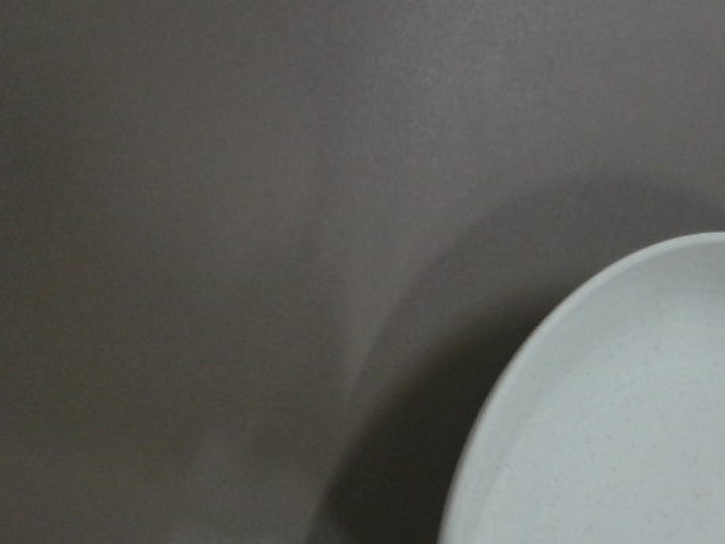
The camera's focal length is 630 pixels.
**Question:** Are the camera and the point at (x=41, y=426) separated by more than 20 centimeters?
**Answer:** no

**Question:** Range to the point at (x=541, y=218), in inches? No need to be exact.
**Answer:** Roughly 8 inches from the viewpoint.

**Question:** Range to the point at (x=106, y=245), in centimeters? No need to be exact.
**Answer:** It's about 15 centimeters away.

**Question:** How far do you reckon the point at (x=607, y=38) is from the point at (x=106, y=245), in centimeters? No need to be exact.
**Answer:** Around 17 centimeters.

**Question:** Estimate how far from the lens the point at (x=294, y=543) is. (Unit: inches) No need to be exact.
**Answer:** It's about 7 inches away.

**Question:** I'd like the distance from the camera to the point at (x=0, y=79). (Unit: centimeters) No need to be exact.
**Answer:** It's roughly 14 centimeters from the lens.

